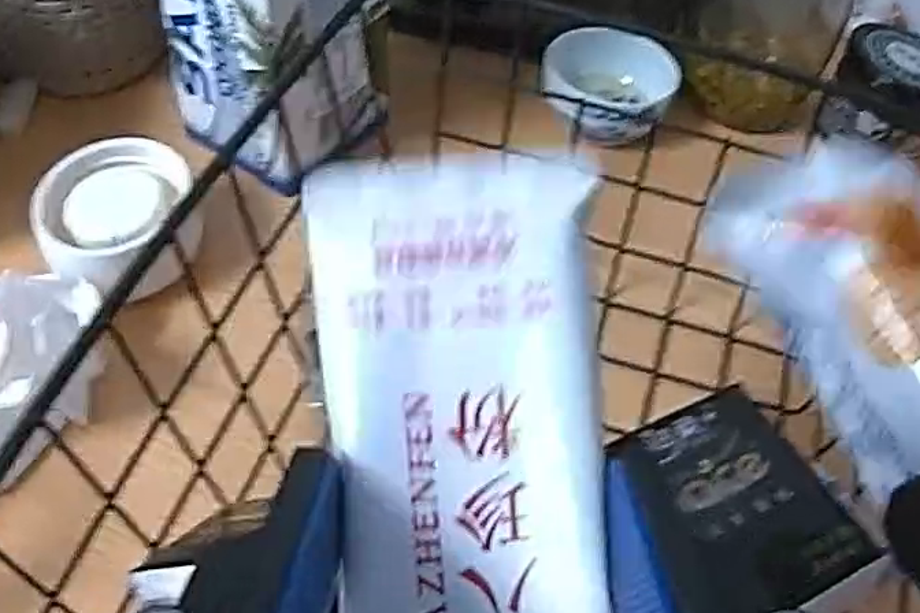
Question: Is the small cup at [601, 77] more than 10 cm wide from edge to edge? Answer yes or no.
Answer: No.

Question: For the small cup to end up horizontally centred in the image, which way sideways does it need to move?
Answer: Left.

